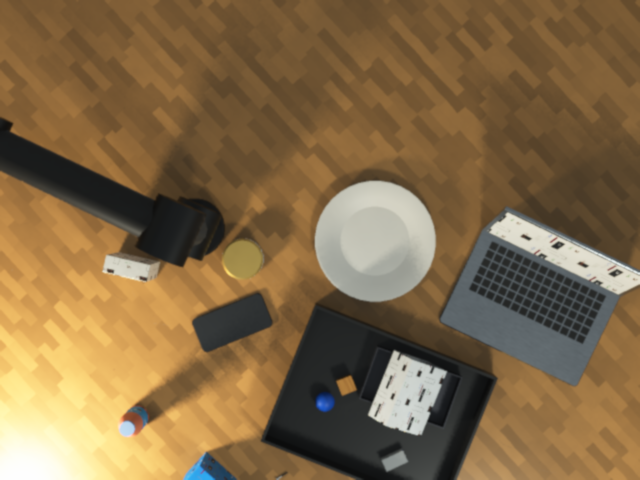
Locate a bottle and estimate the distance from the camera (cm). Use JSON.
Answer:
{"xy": [133, 421], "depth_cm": 266.4}

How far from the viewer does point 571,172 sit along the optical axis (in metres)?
2.785

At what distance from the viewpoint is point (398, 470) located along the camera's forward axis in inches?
110.07

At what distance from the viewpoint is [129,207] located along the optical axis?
2332 mm

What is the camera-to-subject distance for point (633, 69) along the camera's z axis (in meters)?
2.780

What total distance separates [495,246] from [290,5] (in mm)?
657

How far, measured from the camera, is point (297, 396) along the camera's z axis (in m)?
2.792

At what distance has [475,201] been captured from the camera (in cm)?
278.6

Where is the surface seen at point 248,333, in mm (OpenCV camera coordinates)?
(-149, 195, 2784)

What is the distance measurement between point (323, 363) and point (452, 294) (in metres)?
0.305

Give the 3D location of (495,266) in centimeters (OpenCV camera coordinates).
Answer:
(36.4, 5.5, 277.6)

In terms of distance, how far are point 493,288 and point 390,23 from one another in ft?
1.938

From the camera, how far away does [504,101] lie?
2781mm

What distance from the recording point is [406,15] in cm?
277.7

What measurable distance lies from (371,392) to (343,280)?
0.793 ft

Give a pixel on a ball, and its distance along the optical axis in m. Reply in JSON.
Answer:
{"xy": [324, 401], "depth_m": 2.753}
